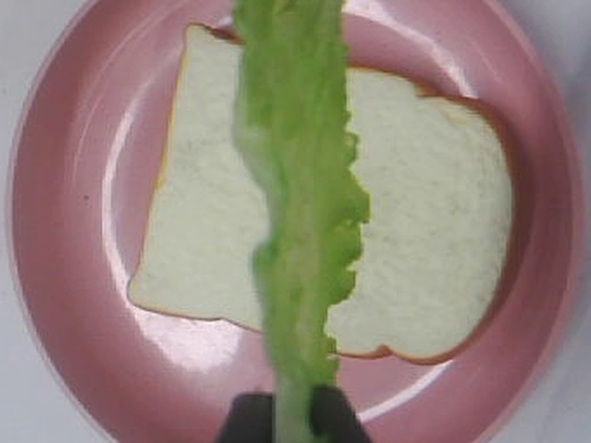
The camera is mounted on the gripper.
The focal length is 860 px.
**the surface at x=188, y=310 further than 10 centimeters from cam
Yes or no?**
Yes.

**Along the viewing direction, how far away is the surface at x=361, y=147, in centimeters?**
29.6 centimeters.

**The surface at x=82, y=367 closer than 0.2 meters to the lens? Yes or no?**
No.

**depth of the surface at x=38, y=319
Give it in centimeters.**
32.3 centimeters.

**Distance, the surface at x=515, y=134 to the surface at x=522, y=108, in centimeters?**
0.9 centimeters.

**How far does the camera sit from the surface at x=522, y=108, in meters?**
0.292 meters.

